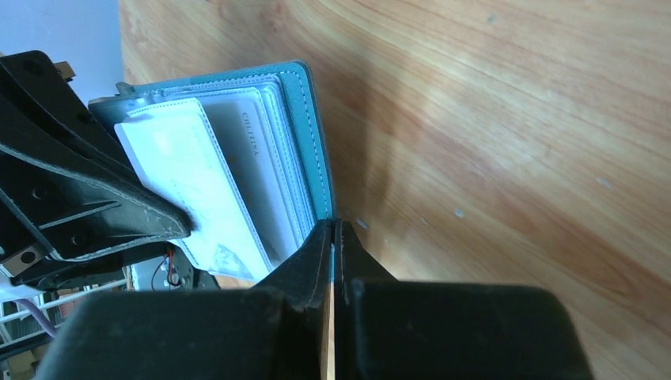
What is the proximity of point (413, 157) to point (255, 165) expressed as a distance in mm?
64

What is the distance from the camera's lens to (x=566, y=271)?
100 millimetres

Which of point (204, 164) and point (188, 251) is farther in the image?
point (188, 251)

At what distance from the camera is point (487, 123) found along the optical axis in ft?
0.360

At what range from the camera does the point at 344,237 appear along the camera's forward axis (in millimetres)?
117

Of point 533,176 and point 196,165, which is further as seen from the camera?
point 196,165

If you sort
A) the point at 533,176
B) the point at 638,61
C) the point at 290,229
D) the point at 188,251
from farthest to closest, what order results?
the point at 188,251 > the point at 290,229 > the point at 533,176 > the point at 638,61

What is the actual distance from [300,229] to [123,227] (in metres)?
0.096

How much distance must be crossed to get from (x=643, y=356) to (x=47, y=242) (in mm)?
244

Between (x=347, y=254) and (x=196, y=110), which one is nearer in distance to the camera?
(x=347, y=254)

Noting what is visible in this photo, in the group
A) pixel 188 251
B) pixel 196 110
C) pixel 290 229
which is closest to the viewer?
pixel 196 110

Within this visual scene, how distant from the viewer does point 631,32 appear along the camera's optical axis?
0.261 feet

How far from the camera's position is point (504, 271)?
0.115 metres

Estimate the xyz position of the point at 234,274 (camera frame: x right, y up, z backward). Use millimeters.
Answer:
(-49, -43, -170)

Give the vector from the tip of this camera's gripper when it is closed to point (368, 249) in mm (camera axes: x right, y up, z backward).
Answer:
(24, -12, -17)

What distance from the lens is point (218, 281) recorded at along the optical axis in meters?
0.356

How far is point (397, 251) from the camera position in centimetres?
15.2

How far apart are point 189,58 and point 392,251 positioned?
0.258 m

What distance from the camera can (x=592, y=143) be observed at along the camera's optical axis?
89 millimetres

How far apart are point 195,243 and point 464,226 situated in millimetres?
126

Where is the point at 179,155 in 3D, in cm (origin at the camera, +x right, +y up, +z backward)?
(-6.3, 1.3, -14.0)

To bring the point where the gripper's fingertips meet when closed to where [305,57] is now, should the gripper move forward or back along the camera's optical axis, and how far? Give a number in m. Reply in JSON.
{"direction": "forward", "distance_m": 0.026}

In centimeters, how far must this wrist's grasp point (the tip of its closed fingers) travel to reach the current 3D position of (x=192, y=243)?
6.8

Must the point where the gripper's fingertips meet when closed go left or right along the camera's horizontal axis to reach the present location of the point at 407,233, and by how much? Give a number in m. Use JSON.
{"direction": "right", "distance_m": 0.038}

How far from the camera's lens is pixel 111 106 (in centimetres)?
16.7

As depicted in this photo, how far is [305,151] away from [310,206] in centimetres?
2.3

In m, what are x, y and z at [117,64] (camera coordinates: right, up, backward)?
(-0.358, 0.206, -0.561)
